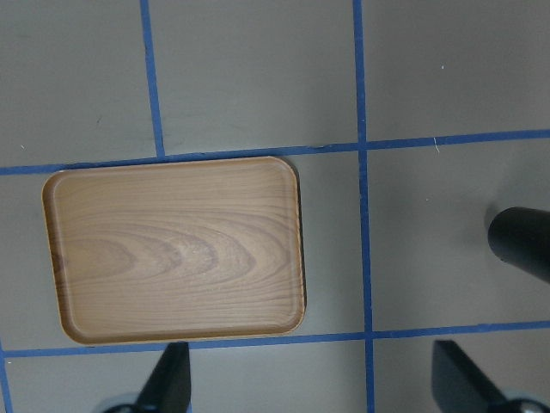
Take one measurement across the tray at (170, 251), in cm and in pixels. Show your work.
Actual span ≈ 31.3 cm
Edges: (51, 260), (300, 244)
Apparent span = sqrt((300 - 51)^2 + (260 - 244)^2) = 250 px
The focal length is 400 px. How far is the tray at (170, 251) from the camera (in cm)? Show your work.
Distance from the camera = focal length * actual span / apparent span = 400 * 31.3 / 250 = 50.1 cm
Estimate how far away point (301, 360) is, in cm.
51.9
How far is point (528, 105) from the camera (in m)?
0.467
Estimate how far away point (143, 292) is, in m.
0.507
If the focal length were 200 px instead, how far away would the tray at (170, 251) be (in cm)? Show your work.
Distance from the camera = focal length * actual span / apparent span = 200 * 31.3 / 250 = 25.0 cm
